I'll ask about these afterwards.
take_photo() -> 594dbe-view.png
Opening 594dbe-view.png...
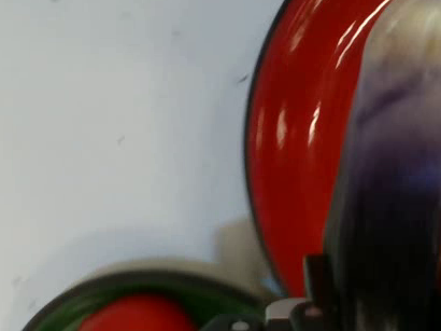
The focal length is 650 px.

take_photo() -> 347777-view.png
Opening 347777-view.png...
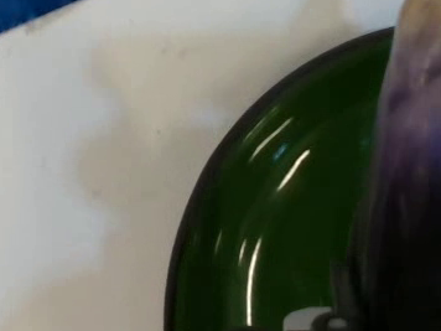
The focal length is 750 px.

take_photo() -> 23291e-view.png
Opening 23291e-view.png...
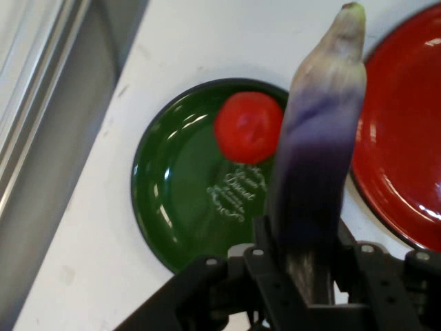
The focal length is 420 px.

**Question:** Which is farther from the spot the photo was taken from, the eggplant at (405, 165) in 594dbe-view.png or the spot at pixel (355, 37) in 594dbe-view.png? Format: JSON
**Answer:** {"value": "spot at pixel (355, 37) in 594dbe-view.png"}

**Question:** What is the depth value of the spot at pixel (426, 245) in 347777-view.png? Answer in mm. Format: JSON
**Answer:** {"value_mm": 146}

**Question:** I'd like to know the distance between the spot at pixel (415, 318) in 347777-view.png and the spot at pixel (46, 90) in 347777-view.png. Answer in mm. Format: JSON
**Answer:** {"value_mm": 212}

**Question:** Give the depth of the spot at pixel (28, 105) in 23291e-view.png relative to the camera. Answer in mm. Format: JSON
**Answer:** {"value_mm": 562}

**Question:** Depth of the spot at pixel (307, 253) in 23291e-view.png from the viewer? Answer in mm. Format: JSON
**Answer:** {"value_mm": 153}

